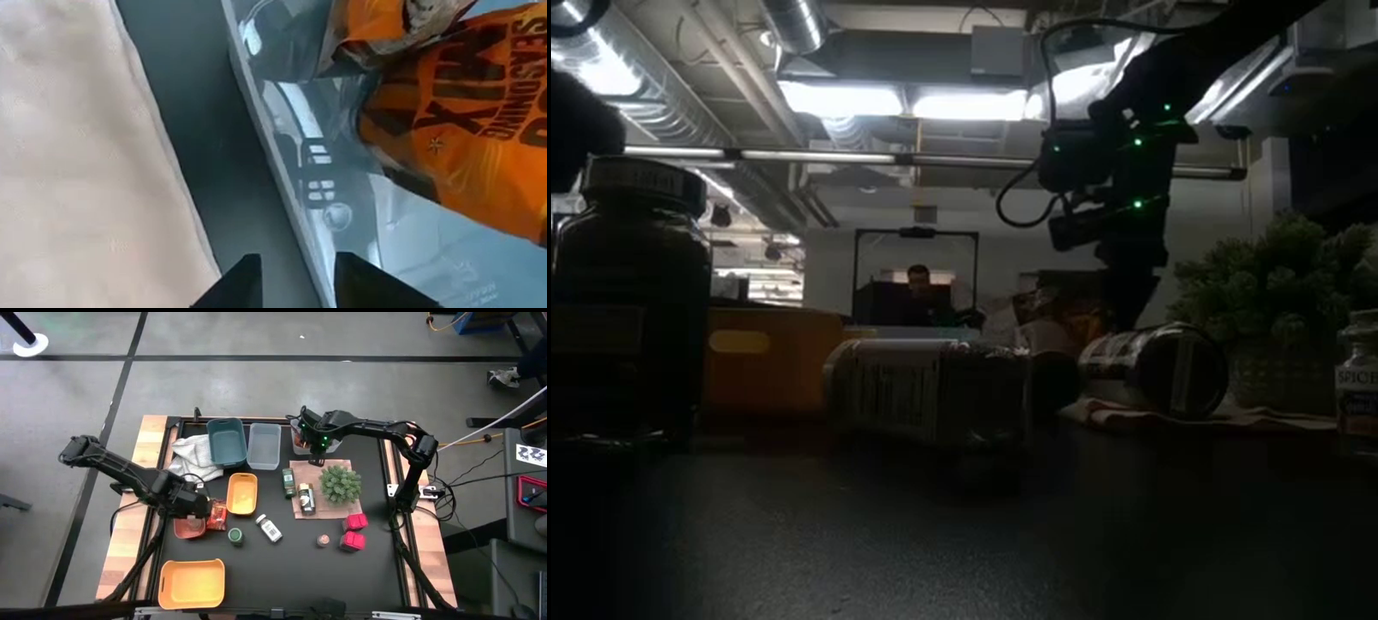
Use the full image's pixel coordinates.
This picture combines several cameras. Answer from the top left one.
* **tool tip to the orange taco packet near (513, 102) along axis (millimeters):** 9
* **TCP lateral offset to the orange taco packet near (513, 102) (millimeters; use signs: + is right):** 54
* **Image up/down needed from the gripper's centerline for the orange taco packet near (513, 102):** up
